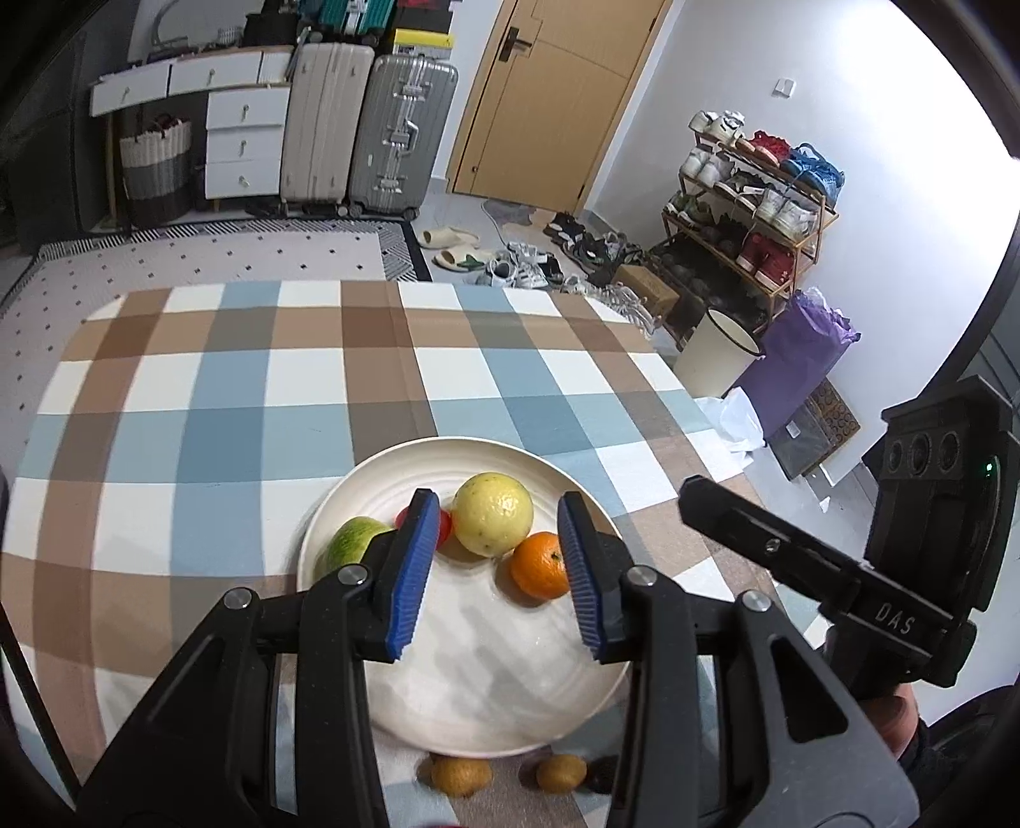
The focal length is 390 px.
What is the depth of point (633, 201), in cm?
205.4
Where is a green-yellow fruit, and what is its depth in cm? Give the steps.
Location: (494, 513)
Endpoints: (480, 554), (504, 474)
Size in pixels = sqrt((504 - 480)^2 + (554 - 474)^2) = 84 px
Real size: about 4.7 cm
Depth = focal length * real size / size in pixels = 390 * 4.7 / 84 = 21.8 cm
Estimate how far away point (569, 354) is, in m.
0.42
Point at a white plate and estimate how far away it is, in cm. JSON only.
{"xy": [497, 674], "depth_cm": 18.0}
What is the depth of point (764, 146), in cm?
101.1
